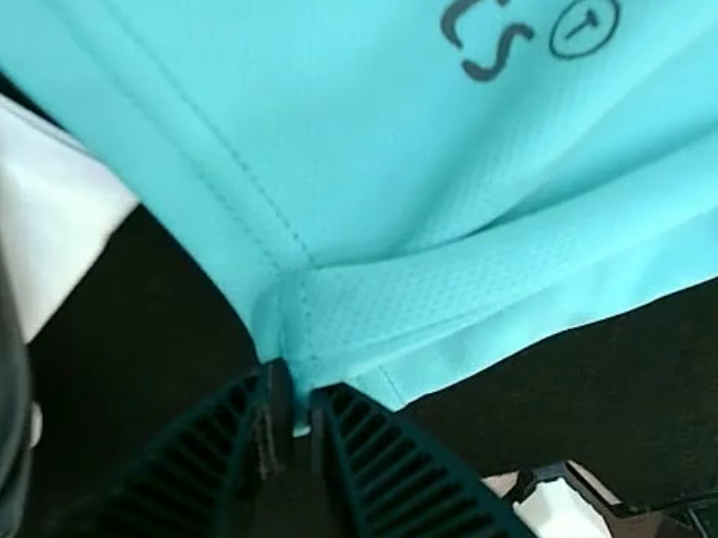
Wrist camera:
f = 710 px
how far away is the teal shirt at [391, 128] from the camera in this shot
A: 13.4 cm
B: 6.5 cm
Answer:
A
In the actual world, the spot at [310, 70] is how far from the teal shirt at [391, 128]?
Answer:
1.9 cm.
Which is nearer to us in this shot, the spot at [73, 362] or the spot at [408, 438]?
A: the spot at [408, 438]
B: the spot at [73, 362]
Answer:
A
